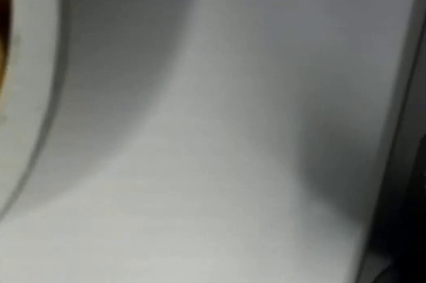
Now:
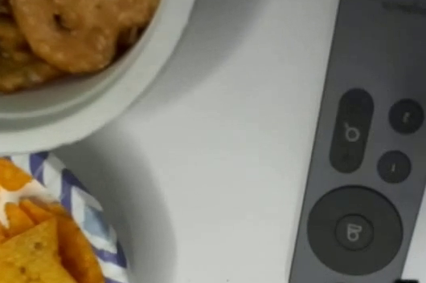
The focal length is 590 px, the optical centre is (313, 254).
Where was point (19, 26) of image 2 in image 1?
out of view
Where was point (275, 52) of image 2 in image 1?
[173, 157]
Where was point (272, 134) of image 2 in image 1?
[169, 256]
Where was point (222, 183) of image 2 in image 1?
out of view
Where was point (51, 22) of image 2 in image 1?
out of view
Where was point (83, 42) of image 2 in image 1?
out of view
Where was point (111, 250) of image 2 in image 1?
out of view
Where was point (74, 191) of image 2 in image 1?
out of view
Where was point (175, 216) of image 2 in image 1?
out of view
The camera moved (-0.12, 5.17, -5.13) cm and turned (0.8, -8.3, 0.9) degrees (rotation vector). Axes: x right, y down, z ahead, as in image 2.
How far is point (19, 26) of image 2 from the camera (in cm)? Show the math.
Same point in image 1: out of view, so can't triangulate
Depth by eye ≈ 21.1 cm
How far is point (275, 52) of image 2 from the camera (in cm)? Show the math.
Same point in image 1: (173, 157)
Lens distortion: small
With the camera's turn undone = (173, 157) rotated by (-0.8, 8.3, -0.9) degrees = (260, 169)
Parallax in y = 169 - 52 = 117 px
Pixels from centre = 169 - 254 = -85 px
Depth = (focal length × move down - pixels from centre × move ahead) / parallax = (590 × 5.17 - (-85) × (-5.13)) / 117 = (3050.3 - 436.05) / 117 = 2614.25 / 117 = 22.3 cm
